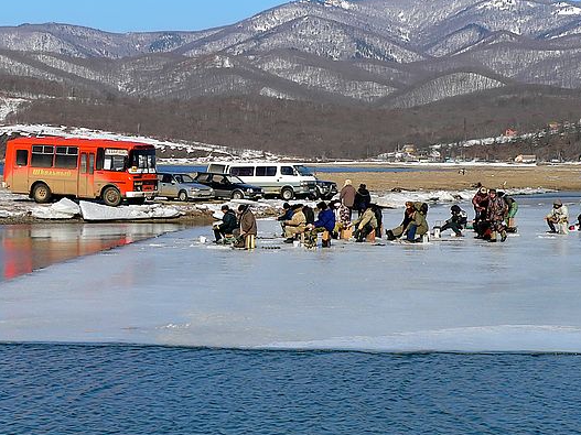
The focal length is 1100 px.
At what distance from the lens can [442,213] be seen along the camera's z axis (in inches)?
1897

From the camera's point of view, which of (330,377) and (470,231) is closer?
(330,377)

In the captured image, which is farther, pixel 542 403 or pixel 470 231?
pixel 470 231

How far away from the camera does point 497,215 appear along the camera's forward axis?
1229 inches

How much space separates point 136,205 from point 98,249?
18501mm

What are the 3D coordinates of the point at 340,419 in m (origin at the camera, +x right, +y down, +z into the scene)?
(0.50, 2.04, 11.08)

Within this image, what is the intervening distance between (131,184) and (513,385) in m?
37.1

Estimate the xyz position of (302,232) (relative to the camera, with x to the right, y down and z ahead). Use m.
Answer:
(0.33, 0.42, 30.04)

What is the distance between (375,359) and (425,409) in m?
2.58

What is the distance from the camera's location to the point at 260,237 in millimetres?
33183

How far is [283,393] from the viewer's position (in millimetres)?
12121

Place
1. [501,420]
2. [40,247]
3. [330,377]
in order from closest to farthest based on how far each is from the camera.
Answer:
1. [501,420]
2. [330,377]
3. [40,247]

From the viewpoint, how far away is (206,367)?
1350 centimetres

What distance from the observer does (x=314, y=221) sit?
31.4 meters

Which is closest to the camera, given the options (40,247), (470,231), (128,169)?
(40,247)

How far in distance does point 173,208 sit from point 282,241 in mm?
15071

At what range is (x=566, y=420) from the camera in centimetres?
1110

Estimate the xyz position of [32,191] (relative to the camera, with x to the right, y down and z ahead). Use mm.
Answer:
(-11512, -1179, 49122)

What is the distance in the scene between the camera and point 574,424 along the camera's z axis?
10.9 metres

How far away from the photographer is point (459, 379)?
42.1ft

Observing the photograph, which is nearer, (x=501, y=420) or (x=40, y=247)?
(x=501, y=420)

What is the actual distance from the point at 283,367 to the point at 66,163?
36594 millimetres

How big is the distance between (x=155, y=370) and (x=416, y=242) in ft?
60.5
